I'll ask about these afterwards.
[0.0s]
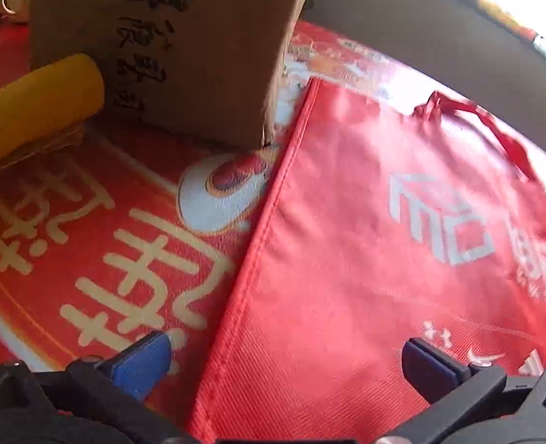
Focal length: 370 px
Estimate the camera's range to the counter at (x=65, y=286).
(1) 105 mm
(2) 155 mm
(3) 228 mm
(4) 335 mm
2

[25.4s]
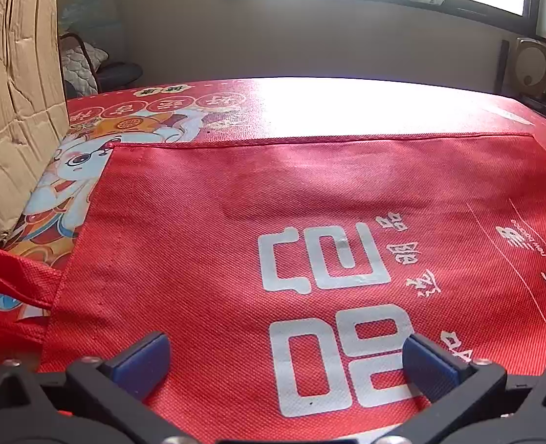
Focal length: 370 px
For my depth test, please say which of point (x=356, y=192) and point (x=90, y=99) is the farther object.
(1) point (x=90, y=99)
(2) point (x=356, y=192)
1

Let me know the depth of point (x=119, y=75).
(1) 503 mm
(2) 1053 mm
2

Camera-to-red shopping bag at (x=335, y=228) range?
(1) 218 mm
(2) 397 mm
1

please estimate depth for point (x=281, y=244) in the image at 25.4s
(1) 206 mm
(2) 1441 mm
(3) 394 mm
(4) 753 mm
1

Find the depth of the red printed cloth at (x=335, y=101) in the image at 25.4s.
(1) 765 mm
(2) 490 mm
2

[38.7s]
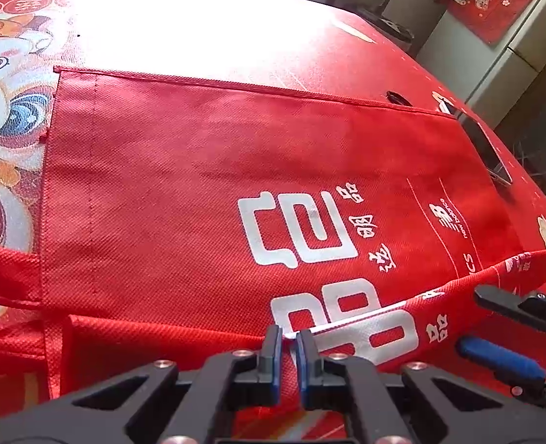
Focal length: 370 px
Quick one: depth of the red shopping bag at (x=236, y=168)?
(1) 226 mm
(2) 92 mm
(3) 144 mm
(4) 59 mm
1

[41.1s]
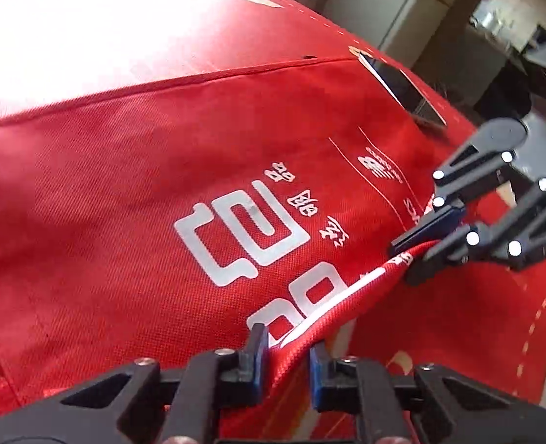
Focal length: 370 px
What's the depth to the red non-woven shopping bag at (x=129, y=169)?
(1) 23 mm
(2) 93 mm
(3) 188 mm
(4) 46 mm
3

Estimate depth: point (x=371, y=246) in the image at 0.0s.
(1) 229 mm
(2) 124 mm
1

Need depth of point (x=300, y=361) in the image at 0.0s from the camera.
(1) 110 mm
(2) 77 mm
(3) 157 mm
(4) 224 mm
3

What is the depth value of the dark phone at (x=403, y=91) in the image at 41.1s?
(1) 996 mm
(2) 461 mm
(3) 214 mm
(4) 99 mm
2

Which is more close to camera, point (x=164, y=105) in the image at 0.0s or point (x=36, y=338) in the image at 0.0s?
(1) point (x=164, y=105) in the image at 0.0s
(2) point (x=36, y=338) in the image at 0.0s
2

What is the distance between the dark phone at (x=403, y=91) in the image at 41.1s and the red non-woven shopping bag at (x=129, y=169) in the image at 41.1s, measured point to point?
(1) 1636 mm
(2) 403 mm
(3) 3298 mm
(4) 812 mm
2

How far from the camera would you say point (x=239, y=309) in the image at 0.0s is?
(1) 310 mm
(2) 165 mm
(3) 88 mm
2

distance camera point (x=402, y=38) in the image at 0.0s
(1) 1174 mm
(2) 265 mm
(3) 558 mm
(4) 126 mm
1

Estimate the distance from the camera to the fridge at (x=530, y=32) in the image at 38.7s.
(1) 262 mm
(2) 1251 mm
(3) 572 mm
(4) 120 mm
2

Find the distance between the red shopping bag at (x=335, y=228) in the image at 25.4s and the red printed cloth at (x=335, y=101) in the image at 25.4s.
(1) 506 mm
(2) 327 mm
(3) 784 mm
2

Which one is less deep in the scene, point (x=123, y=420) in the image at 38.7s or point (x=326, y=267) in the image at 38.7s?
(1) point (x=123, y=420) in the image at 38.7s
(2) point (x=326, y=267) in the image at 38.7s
1

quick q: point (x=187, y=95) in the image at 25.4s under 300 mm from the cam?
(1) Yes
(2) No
2

